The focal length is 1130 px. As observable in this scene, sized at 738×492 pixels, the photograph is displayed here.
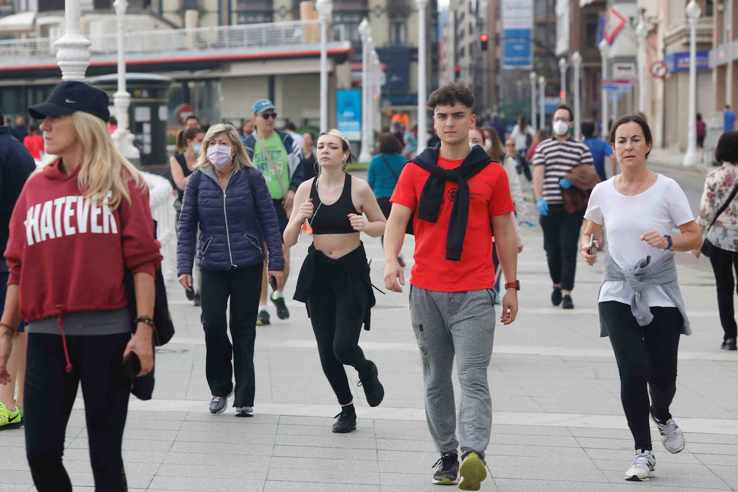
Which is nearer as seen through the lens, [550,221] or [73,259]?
[73,259]

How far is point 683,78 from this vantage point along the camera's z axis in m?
56.3

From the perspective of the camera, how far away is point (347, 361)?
21.2ft

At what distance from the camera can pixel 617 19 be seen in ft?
180

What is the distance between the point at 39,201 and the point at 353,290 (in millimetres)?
2945

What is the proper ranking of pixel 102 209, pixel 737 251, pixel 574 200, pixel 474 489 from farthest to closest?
pixel 574 200, pixel 737 251, pixel 474 489, pixel 102 209

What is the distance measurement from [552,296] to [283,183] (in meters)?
3.09

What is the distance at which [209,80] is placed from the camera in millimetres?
53847

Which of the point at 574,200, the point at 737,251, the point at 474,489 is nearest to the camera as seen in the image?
the point at 474,489

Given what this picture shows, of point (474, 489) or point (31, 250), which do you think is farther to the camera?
point (474, 489)

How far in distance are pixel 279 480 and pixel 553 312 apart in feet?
21.2

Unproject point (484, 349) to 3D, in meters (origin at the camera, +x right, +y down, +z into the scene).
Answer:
(0.54, 0.48, 5.26)

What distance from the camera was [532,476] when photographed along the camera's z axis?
5.58m

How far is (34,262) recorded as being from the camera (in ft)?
12.8

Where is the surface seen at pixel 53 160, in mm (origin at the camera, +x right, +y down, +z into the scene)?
(-1111, -301, 3980)

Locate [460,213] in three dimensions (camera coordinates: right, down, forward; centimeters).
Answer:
(42, -15, 521)

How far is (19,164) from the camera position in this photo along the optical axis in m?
6.29

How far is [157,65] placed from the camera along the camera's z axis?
5302cm

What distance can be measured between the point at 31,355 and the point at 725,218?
657 cm

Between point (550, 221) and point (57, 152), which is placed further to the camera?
point (550, 221)

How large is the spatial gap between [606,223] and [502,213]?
0.67 meters

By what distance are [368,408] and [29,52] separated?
5233cm

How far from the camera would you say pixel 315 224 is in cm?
682
